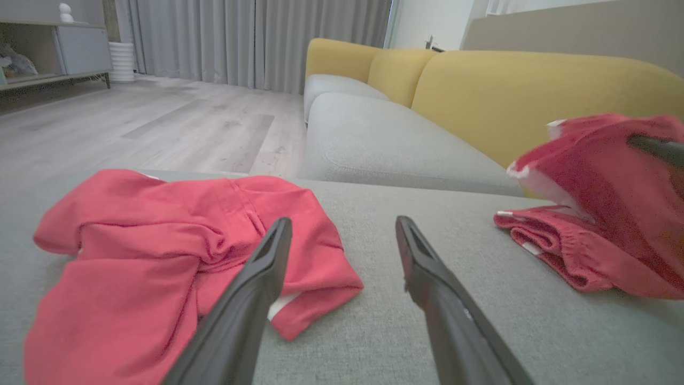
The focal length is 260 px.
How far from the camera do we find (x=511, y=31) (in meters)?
1.260

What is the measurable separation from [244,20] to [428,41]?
7.060 ft

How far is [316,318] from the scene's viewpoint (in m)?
0.186

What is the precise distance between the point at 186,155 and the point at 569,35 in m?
1.725

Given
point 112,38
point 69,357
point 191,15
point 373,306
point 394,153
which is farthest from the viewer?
point 191,15

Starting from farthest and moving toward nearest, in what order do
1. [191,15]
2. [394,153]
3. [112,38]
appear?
1. [191,15]
2. [112,38]
3. [394,153]

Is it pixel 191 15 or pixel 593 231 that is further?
pixel 191 15

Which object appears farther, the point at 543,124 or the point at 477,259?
the point at 543,124

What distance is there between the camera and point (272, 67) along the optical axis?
3.202 meters

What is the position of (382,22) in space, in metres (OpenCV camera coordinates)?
(0.476, -2.215, 3.128)

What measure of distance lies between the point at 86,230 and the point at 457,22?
84.91 inches

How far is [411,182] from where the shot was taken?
24.28 inches

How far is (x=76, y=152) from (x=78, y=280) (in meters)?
1.464

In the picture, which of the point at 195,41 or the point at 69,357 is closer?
the point at 69,357

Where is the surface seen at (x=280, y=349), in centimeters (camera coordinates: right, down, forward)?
(-4.0, 9.3, 16.5)

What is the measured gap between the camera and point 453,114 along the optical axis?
3.742 feet

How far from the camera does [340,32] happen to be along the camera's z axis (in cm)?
312.3

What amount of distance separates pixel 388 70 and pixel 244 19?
203.8 centimetres

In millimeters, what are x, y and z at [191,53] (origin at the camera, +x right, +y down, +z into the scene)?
(-1776, -1770, 2993)

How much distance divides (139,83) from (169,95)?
62.7 cm

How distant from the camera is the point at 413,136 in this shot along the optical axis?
77.4 centimetres

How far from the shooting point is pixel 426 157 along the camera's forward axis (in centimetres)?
66.1

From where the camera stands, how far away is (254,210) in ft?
0.759
